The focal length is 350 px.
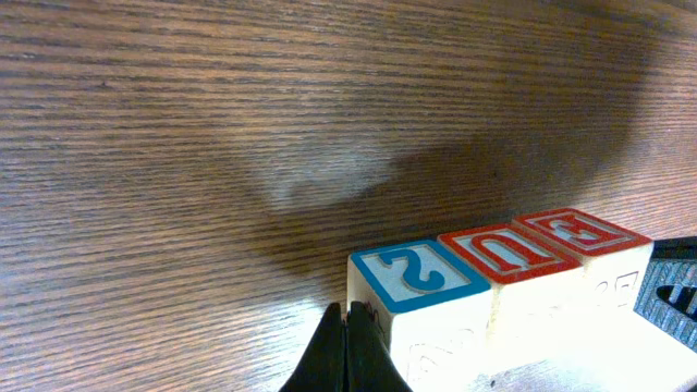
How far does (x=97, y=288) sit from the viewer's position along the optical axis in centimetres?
7.8

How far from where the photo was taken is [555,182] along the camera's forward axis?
13.9 centimetres

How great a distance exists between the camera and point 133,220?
7.7cm

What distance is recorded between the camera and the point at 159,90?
0.07 m

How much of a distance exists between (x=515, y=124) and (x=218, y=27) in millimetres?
96

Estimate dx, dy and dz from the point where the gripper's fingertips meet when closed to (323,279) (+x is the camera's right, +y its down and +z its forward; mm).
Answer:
(-7, -9, 9)

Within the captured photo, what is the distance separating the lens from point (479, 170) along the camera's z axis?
0.12m

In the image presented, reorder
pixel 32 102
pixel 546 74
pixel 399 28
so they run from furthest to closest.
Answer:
pixel 546 74 → pixel 399 28 → pixel 32 102

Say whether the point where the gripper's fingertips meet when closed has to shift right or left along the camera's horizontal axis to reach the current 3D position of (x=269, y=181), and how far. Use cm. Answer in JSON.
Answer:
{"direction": "left", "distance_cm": 1.9}

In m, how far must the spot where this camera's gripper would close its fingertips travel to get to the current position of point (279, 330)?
0.02

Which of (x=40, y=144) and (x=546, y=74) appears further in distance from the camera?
(x=546, y=74)

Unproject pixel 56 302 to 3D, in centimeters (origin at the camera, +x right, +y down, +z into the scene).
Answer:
(-6.3, 2.3, 7.5)

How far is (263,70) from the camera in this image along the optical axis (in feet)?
0.26

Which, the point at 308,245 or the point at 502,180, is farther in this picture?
the point at 502,180

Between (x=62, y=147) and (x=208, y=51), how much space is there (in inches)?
1.32

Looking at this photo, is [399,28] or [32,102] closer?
[32,102]

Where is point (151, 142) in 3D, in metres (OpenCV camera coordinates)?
(-0.041, -0.012, 0.074)

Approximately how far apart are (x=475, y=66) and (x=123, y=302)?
11.1 cm

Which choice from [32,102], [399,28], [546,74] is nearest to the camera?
[32,102]

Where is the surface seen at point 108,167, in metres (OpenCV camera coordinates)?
(-0.049, -0.006, 0.071)

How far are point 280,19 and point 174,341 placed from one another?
8.3cm

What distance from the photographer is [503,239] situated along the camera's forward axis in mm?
114

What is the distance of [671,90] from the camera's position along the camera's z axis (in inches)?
6.09

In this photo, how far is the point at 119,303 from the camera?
81mm

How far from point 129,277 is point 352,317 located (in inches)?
2.05

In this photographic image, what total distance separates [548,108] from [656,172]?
0.10m

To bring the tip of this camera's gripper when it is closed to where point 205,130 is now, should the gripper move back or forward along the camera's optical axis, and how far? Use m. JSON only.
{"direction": "back", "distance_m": 0.018}
